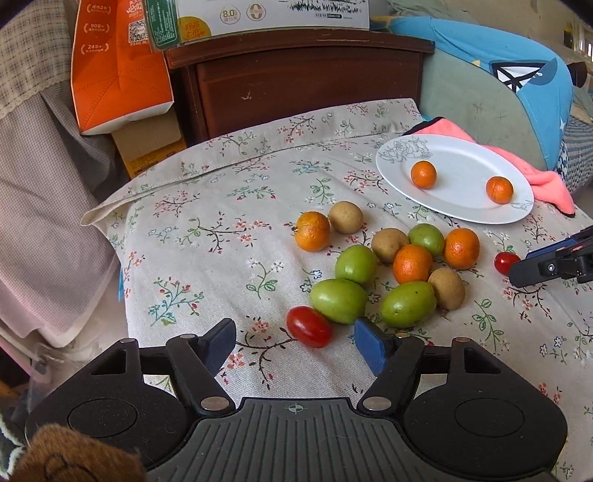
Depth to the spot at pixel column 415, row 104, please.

It's about 45.5 centimetres away.

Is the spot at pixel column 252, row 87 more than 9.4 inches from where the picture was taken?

Yes.

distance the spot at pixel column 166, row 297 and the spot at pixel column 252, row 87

Close to 30.9 centimetres.

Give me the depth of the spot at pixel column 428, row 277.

17.0 centimetres from the camera.

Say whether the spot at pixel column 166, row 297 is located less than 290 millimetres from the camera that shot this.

Yes.

